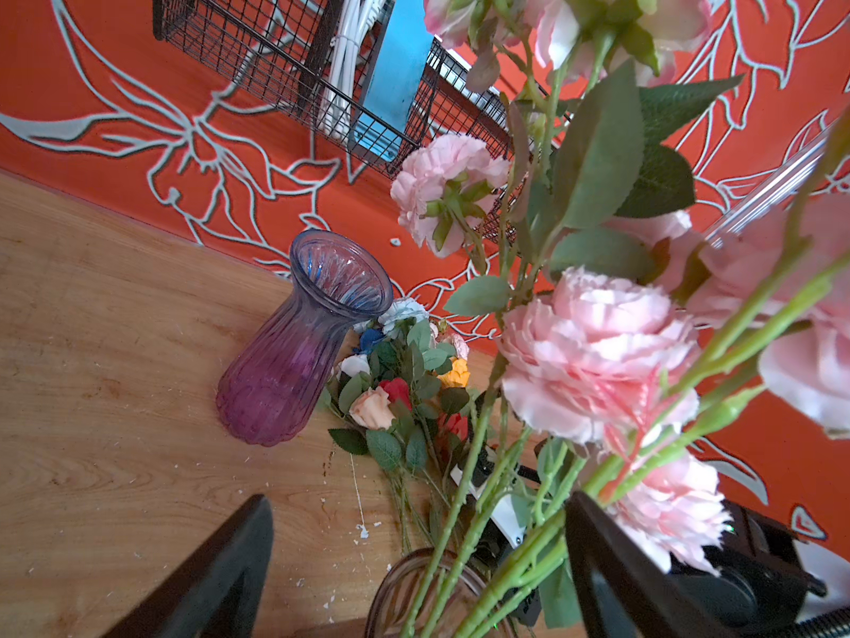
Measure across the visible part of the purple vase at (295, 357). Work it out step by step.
Real size ≈ 23.1 cm
Opposite edges: (251, 443), (356, 244)
Size in the image = √((356 − 251)² + (443 − 244)²) = 225 px
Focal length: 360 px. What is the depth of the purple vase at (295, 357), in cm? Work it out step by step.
Depth = focal length × real size ÷ size in the image = 360 × 23.1 ÷ 225 = 37.0 cm
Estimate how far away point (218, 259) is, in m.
0.547
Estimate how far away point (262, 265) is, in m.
0.600
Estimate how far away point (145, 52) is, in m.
0.410
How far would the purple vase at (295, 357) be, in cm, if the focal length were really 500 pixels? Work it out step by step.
Depth = focal length × real size ÷ size in the image = 500 × 23.1 ÷ 225 = 51.3 cm
